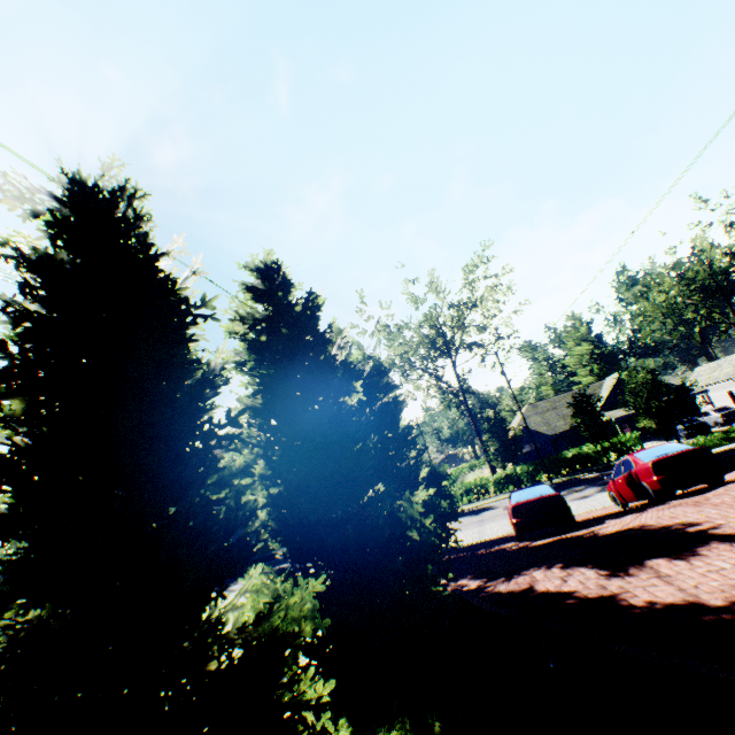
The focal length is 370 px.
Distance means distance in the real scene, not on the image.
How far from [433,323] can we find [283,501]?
29.2m

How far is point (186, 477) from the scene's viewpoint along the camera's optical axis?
4266 mm

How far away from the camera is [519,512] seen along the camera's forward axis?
1190 centimetres

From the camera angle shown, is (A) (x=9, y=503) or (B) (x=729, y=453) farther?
(B) (x=729, y=453)

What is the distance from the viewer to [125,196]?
5.96m

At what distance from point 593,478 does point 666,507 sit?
19829mm

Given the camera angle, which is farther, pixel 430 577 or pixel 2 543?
pixel 430 577

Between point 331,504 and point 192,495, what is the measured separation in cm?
569

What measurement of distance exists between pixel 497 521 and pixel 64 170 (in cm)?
2435

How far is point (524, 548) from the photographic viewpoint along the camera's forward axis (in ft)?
35.8

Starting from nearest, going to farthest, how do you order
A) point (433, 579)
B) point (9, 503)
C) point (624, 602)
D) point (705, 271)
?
1. point (9, 503)
2. point (624, 602)
3. point (433, 579)
4. point (705, 271)

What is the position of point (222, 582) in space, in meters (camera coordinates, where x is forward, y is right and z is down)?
(4.37, -1.73, 2.56)

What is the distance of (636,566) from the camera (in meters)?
6.60

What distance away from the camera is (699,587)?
17.4 feet

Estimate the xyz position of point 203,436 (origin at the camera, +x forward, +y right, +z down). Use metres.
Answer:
(4.62, -2.06, 0.87)

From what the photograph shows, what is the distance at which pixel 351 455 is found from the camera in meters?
8.74

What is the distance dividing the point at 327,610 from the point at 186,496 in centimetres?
480

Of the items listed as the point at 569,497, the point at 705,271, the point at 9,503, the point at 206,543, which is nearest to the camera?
the point at 9,503

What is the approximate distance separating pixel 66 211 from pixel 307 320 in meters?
6.42

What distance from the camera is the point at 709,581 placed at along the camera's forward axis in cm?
538

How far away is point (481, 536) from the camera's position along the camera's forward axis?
787 inches

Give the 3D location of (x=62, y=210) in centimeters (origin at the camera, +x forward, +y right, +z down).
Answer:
(497, -413, -212)

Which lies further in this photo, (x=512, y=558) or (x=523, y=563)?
(x=512, y=558)
